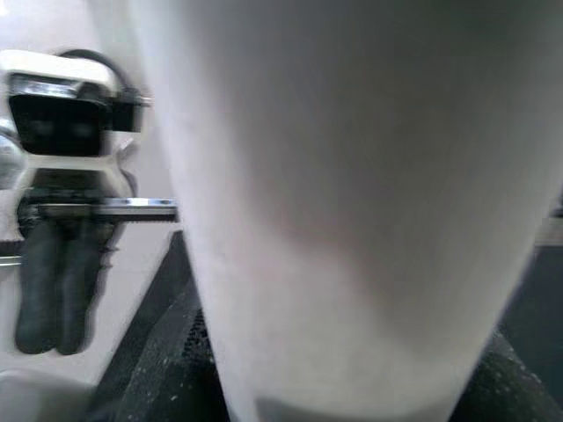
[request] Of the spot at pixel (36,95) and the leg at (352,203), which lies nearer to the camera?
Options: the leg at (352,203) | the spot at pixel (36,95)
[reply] the leg at (352,203)
